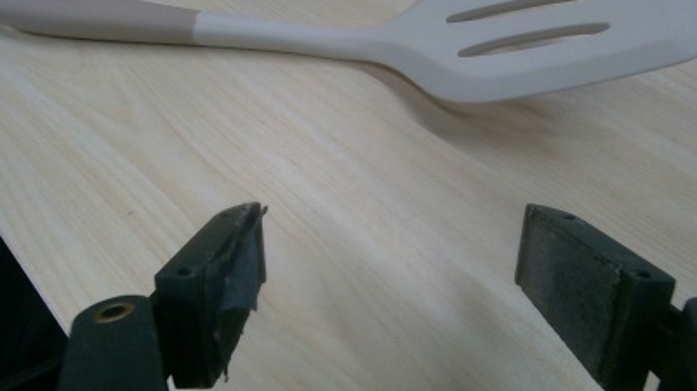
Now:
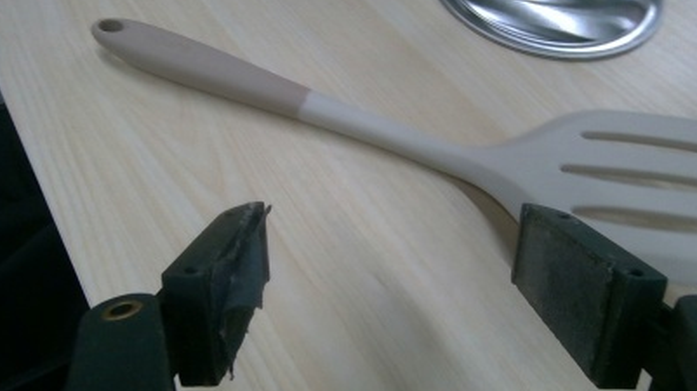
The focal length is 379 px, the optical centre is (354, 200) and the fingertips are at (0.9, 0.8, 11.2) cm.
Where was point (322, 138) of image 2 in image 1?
[222, 55]
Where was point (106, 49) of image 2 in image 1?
out of view
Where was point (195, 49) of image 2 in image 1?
out of view
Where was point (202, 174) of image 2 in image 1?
[109, 110]
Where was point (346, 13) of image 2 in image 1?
out of view
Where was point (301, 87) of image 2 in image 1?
[189, 11]
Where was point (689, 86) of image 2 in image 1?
out of view
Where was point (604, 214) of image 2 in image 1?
[494, 50]
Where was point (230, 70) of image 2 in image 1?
[119, 10]
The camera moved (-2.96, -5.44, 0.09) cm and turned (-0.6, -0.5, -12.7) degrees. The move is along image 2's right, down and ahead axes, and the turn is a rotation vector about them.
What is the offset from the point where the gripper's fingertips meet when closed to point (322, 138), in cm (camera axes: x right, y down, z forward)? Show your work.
In image 1: (222, 55)
Lens distortion: small
Corrected for the turn = (222, 55) rotated by (0.6, 0.5, 12.7) degrees = (261, 26)
Disparity in y = 26 - 138 = -112 px
Pixels from centre = 26 - 200 = -174 px
Depth = (focal length * move down - pixels from centre * move ahead) / disparity = (379 * (-5.44) - (-174) * 0.09) / (-112) = (-2061.76 - (-15.66)) / (-112) = -2046.1 / (-112) = 18.3 cm
Right of the camera = (x - centre x) * depth / focal length = (322 - 354) * 18.3 / 379 = -1.5 cm
Down from the camera = (y - centre y) * depth / focal length = (138 - 200) * 18.3 / 379 = -3.0 cm
Offset = (right, down, depth) - fingertips = (-1.5, -3.0, 18.3) - (0.9, 0.8, 11.2) = (-2.4, -3.8, 7.1) cm
If I closed now, would that point be between the fingertips? no
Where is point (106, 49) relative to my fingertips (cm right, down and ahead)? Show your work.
In image 1: out of view, so can't triangulate
Depth ~ 18.8 cm
Right of the camera ~ -12.5 cm
Down from the camera ~ -7.6 cm
Offset = (right, down, depth) - fingertips = (-12.5, -7.6, 18.8) - (0.9, 0.8, 11.2) = (-13.4, -8.4, 7.6) cm
If I closed now, would that point be between the fingertips? no
